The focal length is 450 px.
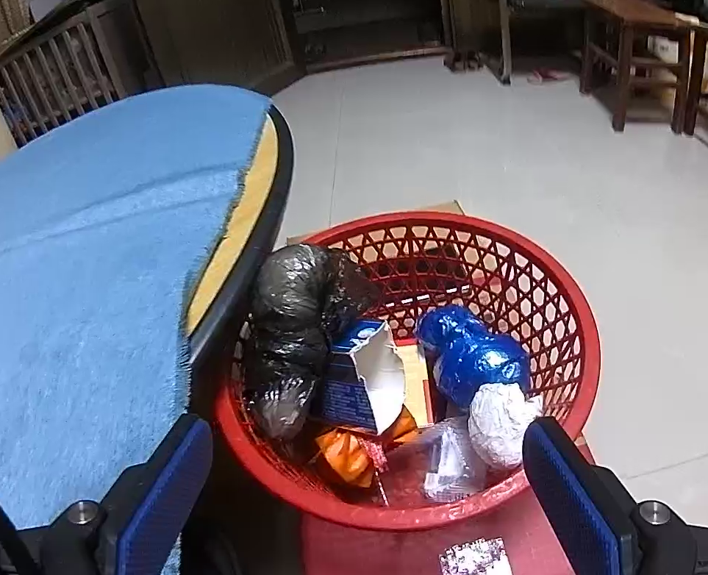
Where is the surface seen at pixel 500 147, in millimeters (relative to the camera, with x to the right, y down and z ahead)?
(523, -505, 1515)

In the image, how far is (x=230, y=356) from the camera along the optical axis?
265 millimetres

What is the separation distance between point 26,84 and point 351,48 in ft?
6.567

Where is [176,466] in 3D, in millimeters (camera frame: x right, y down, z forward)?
(-39, 39, 88)

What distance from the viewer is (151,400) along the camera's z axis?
0.689 ft

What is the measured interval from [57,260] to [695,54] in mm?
2001

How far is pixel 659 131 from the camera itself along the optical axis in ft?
4.805

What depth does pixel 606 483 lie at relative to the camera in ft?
0.249

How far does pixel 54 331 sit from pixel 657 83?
2033 mm

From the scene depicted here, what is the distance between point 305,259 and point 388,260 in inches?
4.50

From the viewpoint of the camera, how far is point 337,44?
2.865m

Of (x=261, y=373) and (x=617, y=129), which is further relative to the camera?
(x=617, y=129)

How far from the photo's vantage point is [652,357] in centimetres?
82.0

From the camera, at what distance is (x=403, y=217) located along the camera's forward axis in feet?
1.168

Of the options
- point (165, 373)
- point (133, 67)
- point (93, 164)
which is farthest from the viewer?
point (133, 67)

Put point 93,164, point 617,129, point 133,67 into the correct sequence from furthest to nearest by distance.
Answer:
point 133,67, point 617,129, point 93,164

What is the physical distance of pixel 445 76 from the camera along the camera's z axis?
2.120m

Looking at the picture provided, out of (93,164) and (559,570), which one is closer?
(559,570)

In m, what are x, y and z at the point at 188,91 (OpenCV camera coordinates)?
(-0.252, -0.298, 0.611)

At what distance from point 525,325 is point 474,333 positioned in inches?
1.62

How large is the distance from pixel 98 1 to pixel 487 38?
6.732ft

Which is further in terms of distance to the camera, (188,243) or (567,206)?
(567,206)

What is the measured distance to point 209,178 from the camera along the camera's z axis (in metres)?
0.368
